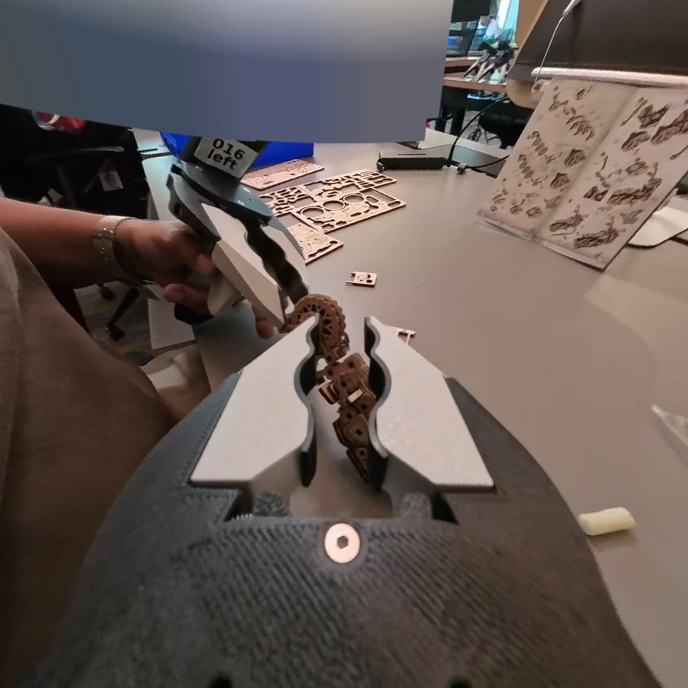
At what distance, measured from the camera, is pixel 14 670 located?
108 mm

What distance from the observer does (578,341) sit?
0.852ft

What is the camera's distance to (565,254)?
357 millimetres

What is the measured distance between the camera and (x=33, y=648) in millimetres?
114

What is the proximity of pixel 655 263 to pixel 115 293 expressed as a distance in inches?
77.13

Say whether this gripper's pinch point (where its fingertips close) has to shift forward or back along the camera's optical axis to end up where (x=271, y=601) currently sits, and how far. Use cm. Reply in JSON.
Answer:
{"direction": "back", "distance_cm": 10.9}

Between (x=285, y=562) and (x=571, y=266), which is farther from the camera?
(x=571, y=266)

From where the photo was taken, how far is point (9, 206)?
0.859 ft

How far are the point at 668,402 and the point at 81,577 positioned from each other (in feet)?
1.086

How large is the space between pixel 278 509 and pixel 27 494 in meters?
0.159

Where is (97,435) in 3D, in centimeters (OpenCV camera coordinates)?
(-15.2, 5.7, 17.8)

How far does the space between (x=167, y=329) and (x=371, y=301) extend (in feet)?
2.848

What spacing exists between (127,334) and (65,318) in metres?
1.328

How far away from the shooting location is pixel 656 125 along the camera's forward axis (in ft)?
0.960

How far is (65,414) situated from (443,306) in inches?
12.00

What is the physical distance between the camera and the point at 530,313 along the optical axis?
11.30 inches

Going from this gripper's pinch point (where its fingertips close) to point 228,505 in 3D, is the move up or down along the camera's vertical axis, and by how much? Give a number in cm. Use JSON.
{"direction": "down", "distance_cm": 4.7}

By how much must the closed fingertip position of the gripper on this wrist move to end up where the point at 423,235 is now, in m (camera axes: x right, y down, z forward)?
(0.110, -0.135, 0.246)

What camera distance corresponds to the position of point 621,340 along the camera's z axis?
10.19 inches

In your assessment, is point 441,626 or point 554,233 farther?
point 554,233

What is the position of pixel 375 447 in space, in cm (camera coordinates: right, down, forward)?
(0.8, 2.5, 7.1)

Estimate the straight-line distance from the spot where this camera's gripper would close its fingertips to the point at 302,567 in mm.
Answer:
118

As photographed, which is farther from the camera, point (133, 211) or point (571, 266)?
point (133, 211)

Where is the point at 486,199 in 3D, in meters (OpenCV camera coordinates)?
(0.203, -0.206, 0.410)

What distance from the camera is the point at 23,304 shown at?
0.190 metres

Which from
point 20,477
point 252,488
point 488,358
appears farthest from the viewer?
point 488,358

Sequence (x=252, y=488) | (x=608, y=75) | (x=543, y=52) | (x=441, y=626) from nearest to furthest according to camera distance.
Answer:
(x=441, y=626)
(x=252, y=488)
(x=608, y=75)
(x=543, y=52)
